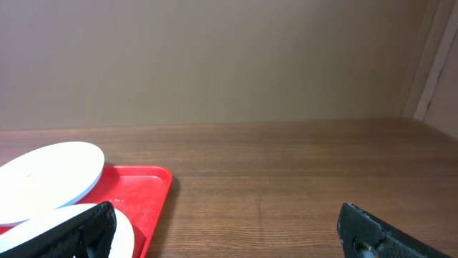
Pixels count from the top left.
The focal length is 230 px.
Prompt: How much approach distance remains between the fingertips and the tray at (139, 189)? Tell me briefly.
Response: Still 23.7 centimetres.

Prompt: How far is the tray at (139, 189) laterally from where the fingertips are? Tell me briefly.
Response: Maybe 14.7 centimetres left.

